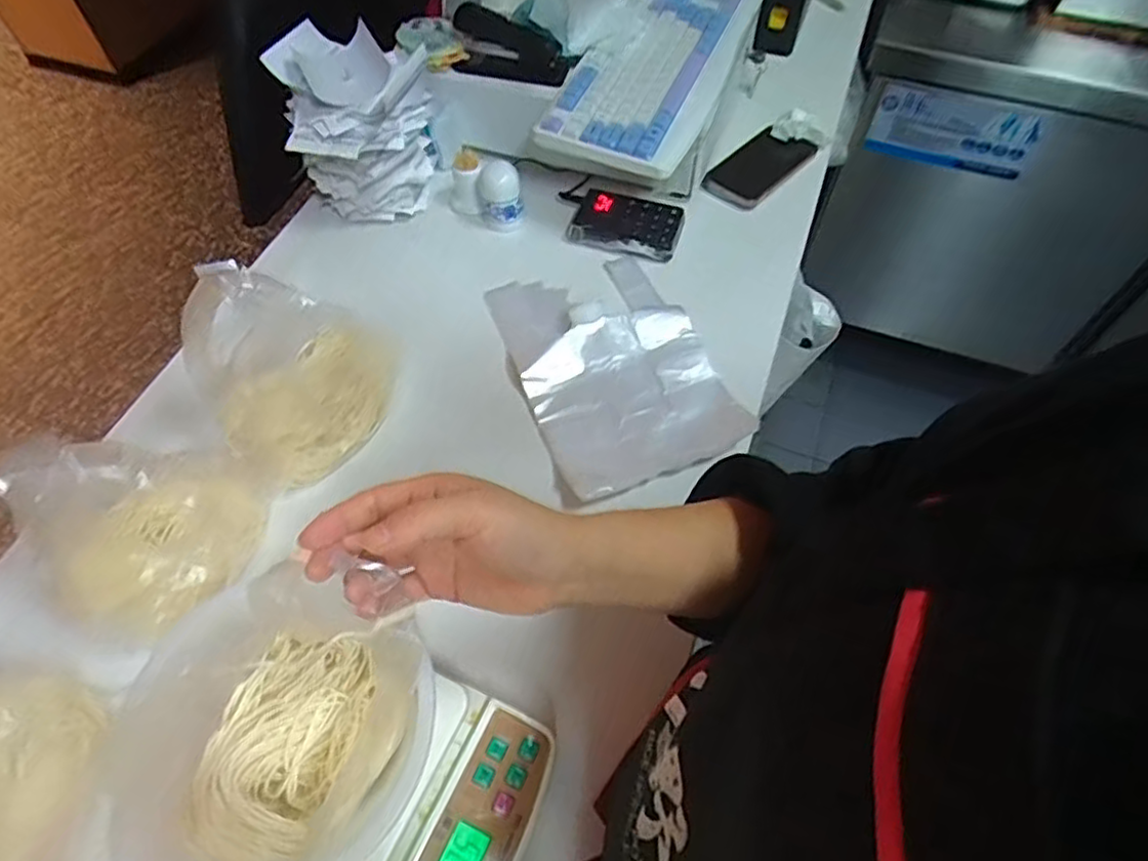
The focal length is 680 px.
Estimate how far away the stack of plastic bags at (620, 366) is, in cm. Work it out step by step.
Edge pixels: (605, 261), (689, 467)
Actual span ≈ 22.2 cm
Span in pixels = √((689 − 605)² + (467 − 261)²) = 222 px
Depth = focal length × actual span / span in pixels = 680 × 22.2 / 222 = 68.0 cm
